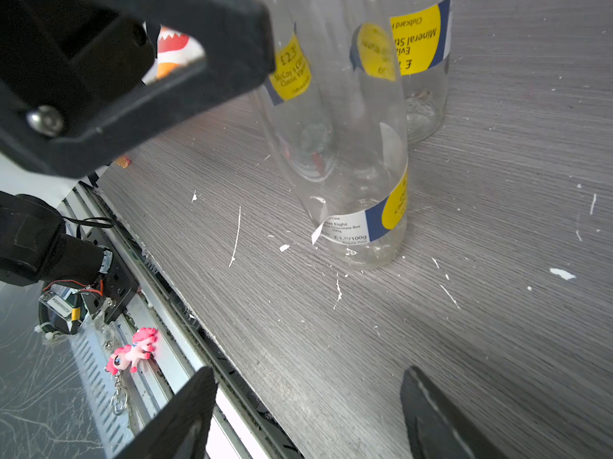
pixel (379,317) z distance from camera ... 8 inches
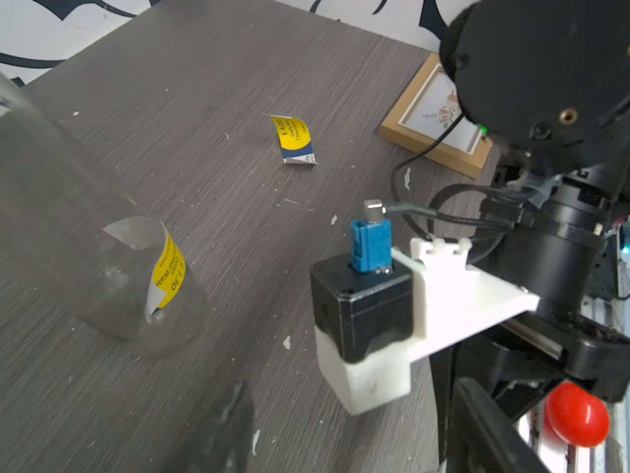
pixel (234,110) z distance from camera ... 20 inches
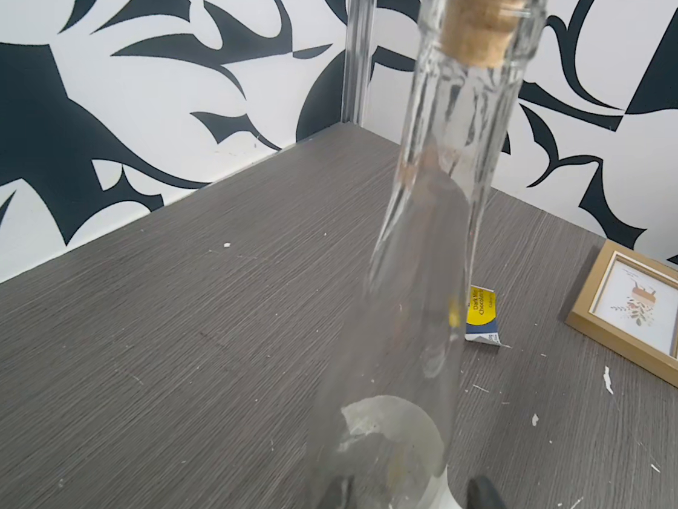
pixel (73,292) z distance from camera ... 18 inches
